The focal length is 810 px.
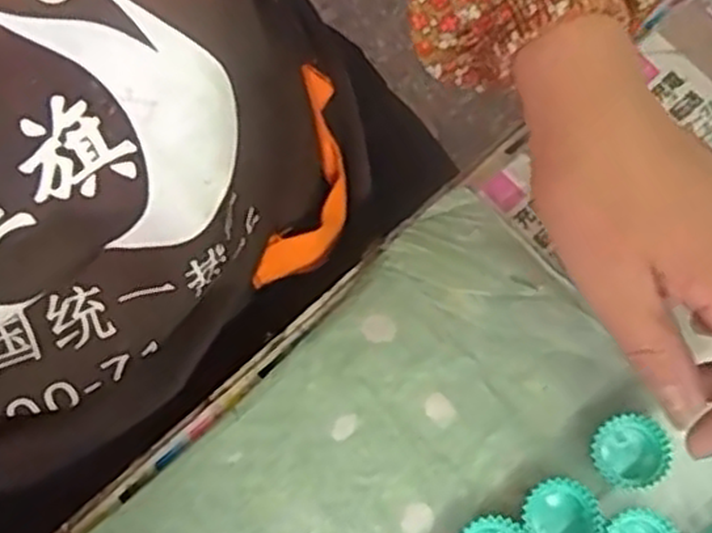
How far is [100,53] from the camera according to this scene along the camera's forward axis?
0.254 meters

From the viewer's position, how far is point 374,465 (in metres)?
0.347

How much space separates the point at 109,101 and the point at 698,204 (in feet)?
0.664

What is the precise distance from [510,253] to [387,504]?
12.6 cm

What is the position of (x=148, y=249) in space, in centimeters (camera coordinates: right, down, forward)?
(-8.1, -0.6, 31.8)

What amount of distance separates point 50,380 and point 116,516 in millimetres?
64

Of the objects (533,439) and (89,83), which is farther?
(533,439)

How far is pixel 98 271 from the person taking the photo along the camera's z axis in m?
0.322

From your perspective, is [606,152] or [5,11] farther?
[606,152]

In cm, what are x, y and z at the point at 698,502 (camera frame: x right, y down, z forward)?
(14.9, 10.3, 34.7)

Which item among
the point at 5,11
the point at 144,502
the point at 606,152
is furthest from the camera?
the point at 144,502

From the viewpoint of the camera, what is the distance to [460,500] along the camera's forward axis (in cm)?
34.3

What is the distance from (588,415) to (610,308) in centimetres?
7.4

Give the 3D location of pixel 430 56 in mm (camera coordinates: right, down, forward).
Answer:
(31, -87, 346)

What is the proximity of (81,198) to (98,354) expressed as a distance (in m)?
0.079

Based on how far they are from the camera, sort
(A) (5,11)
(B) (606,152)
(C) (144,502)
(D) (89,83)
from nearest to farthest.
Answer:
1. (A) (5,11)
2. (D) (89,83)
3. (B) (606,152)
4. (C) (144,502)

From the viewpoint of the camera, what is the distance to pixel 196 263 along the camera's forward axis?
31.9 cm

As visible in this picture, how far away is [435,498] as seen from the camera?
34.3cm

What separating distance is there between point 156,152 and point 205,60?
3.6 centimetres

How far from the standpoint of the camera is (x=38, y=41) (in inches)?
9.64

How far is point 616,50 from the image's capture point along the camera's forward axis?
0.309m

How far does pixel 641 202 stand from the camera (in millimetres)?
286

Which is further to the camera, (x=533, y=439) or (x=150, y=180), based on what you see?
(x=533, y=439)
